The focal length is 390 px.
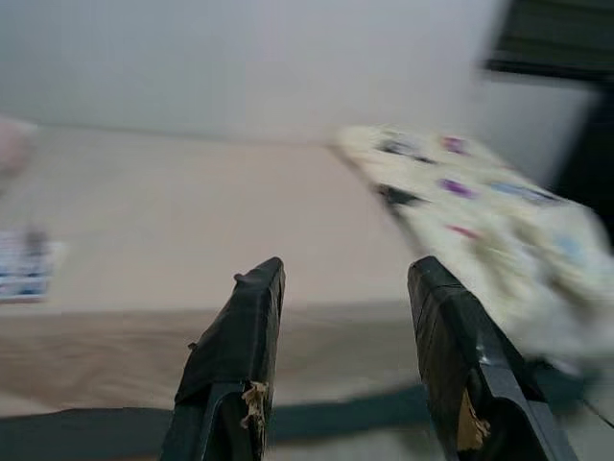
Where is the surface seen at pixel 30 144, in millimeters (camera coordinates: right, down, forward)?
(-698, -204, 976)

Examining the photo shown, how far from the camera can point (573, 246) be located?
0.797 m

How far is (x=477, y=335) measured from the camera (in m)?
0.069

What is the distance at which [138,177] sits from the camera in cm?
97.2

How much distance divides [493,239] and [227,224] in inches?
22.63

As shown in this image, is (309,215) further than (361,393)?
Yes

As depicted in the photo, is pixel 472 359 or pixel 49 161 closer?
pixel 472 359

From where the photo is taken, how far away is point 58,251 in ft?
2.317

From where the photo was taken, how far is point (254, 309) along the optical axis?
7.5 centimetres

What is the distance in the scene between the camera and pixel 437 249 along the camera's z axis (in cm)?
81.1

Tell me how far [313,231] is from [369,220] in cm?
15.8

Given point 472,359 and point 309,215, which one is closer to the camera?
point 472,359

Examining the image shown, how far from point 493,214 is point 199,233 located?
2.323 feet

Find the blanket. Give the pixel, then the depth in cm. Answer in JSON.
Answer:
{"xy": [479, 206], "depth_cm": 100.8}

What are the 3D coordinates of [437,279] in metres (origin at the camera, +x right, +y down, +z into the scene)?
(0.030, 0.012, 0.089)

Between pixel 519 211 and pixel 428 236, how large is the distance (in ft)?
1.039

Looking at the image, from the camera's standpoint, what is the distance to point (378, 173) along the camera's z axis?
1.108 meters

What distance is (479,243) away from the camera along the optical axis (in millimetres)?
828
